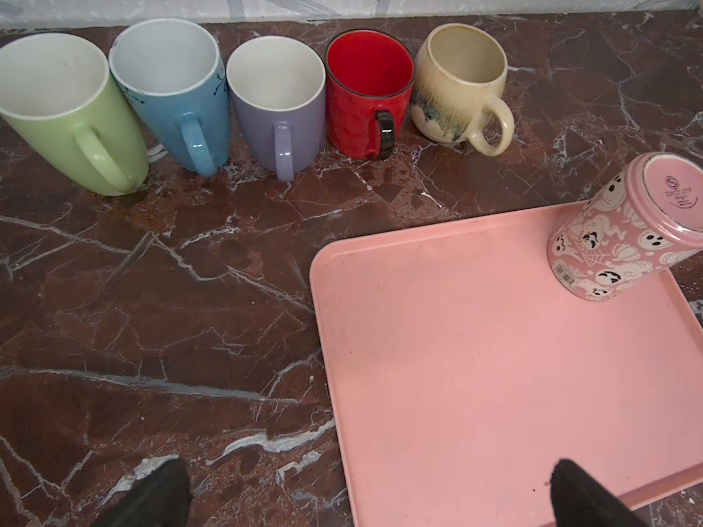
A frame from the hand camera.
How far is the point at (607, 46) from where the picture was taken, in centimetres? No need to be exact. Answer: 54 centimetres
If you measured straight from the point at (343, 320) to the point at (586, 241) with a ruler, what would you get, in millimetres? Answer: 235 millimetres
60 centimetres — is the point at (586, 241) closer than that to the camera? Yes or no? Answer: Yes
